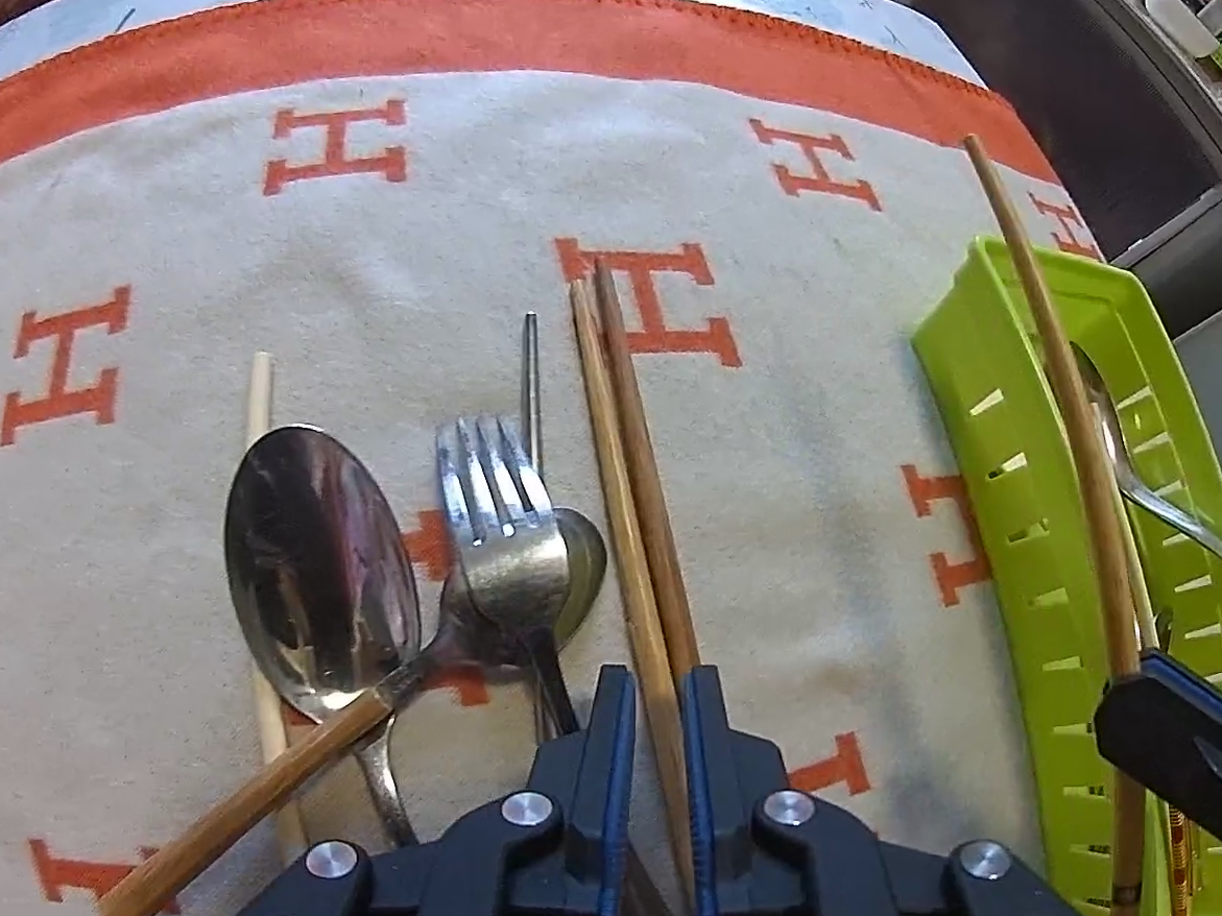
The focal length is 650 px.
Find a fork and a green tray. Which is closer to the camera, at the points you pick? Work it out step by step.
Fork: pixel (506, 537), depth ~ 12.8 cm
Green tray: pixel (976, 344), depth ~ 17.4 cm
Depths: 12.8 < 17.4
Closer: fork
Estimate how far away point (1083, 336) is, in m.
0.229
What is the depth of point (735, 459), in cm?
16.8
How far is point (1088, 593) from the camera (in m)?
0.144
